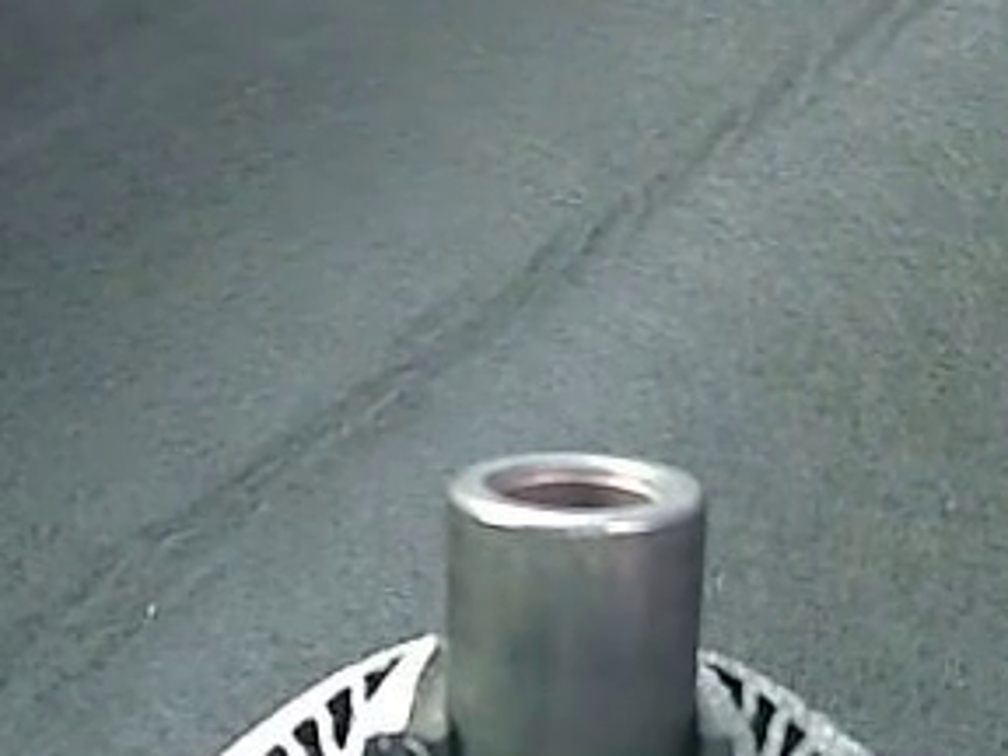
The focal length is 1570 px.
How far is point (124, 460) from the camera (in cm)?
29.7
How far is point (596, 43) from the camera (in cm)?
39.2
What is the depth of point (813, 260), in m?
0.333
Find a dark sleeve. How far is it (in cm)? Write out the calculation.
Location: (579, 680)
Endpoints: (441, 709), (700, 728)
Size in the image = √((700 - 441)² + (728 - 709)²) = 260 px
Physical size ≈ 2.0 cm
Distance = focal length × physical size / size in the image = 1570 × 2.0 / 260 = 12.1 cm
